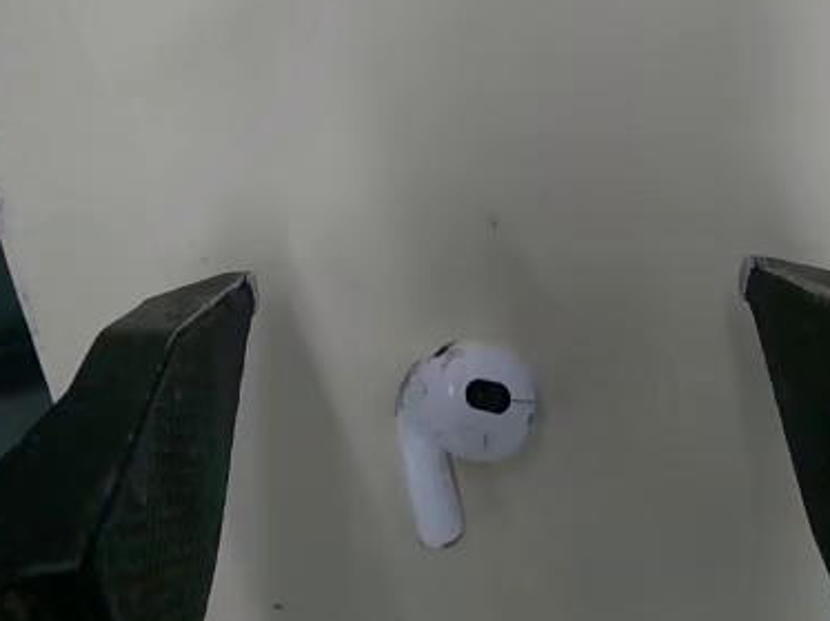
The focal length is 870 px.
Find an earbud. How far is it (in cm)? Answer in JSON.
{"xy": [467, 398], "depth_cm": 11.9}
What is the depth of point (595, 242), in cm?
11.8
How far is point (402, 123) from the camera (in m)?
0.114
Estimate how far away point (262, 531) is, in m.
0.123
